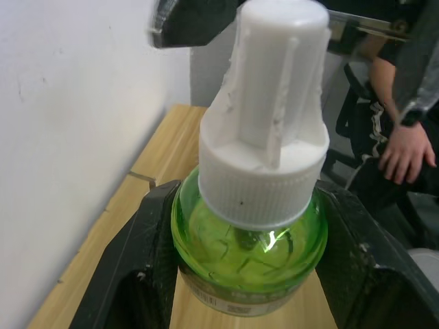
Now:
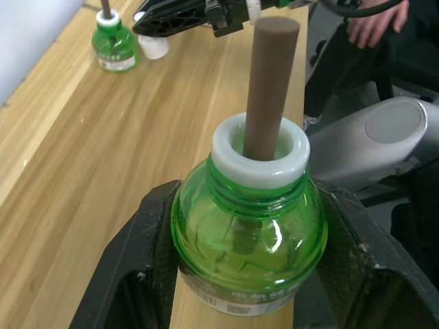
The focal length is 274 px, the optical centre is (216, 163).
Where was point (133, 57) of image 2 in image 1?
hidden
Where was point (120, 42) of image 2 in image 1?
hidden
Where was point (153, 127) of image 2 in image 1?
[191, 297]
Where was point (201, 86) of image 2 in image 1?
hidden
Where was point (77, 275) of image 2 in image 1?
out of view
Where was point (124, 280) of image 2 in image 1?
on the gripper
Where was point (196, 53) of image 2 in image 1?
hidden
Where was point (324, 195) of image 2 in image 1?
on the gripper
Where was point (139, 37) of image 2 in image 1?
hidden
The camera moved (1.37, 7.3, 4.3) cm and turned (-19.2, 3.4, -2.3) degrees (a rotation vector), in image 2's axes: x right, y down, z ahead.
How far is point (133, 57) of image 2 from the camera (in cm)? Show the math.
Same point in image 1: hidden, so can't triangulate
Estimated depth ≈ 29.1 cm
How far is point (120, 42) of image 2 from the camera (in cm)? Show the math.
Same point in image 1: hidden, so can't triangulate
Estimated depth ≈ 27.1 cm
